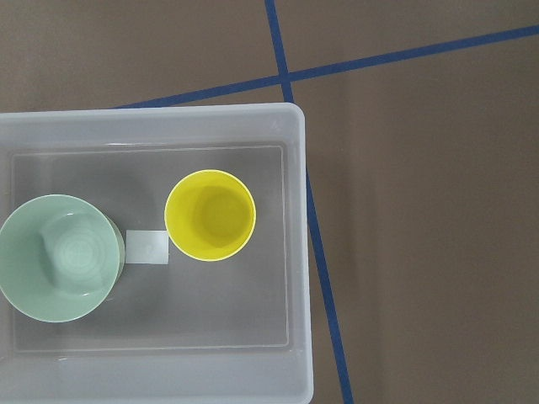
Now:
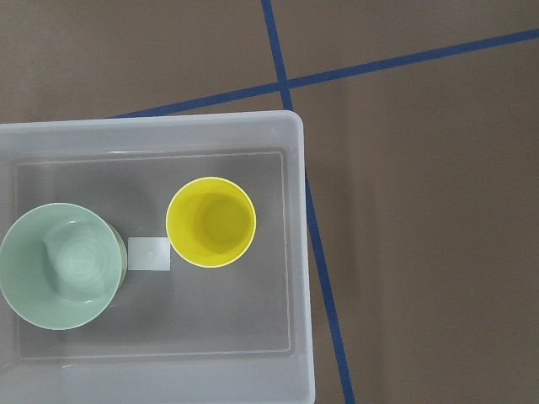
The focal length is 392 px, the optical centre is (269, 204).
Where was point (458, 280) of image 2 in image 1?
[458, 277]
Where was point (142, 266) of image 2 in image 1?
[140, 259]
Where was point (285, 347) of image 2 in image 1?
[284, 341]
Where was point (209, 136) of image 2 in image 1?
[209, 129]
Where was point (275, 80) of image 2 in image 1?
[276, 73]
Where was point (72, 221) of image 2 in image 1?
[70, 213]
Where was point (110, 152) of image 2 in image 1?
[109, 144]
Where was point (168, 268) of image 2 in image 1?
[166, 262]
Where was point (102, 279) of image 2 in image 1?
[99, 271]
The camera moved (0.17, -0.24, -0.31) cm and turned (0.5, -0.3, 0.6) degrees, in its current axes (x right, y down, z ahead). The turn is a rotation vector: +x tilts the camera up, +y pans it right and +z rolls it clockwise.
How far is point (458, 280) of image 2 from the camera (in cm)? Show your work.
In image 1: (458, 277)
Lens distortion: small
Corrected for the turn = (458, 277) rotated by (-0.5, 0.3, -0.6) degrees = (462, 279)
Parallax in x = 462 - 458 = 4 px, too small to triangulate
Depth by eye ~ 40.2 cm
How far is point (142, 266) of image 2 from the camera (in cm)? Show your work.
In image 1: (140, 259)
Lens distortion: small
Corrected for the turn = (140, 259) rotated by (-0.5, 0.3, -0.6) degrees = (143, 264)
Parallax in y = 264 - 266 = -2 px, too small to triangulate
Depth by eye ~ 41.1 cm
